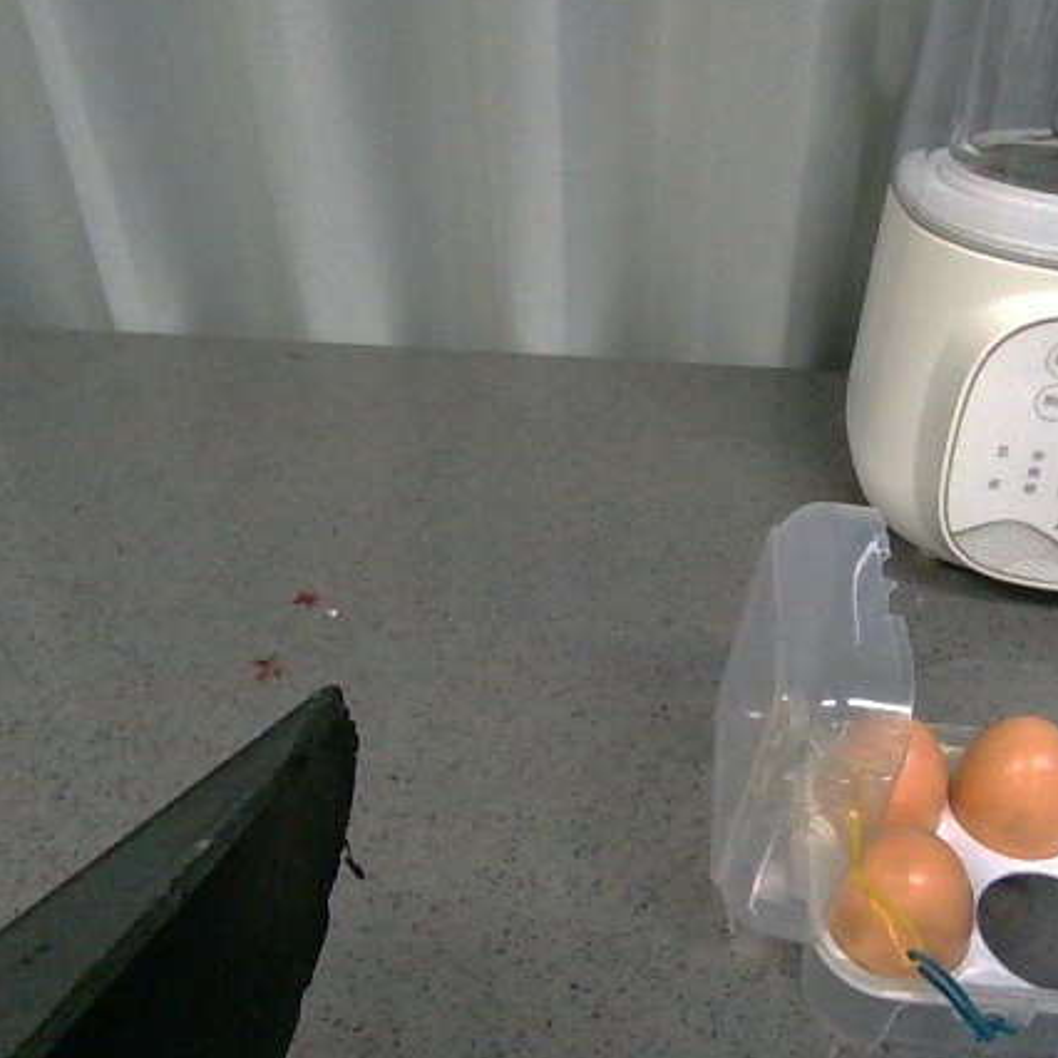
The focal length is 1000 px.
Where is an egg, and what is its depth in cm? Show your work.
Location: (1021, 781)
Edges: (999, 853), (1044, 718)
Apparent size = √((1044 − 999)² + (853 − 718)²) = 142 px
Actual size ≈ 4.7 cm
Depth = focal length × actual size / apparent size = 1000 × 4.7 / 142 = 33.1 cm
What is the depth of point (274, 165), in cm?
64.9
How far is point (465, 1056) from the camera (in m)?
0.28
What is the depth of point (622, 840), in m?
0.35
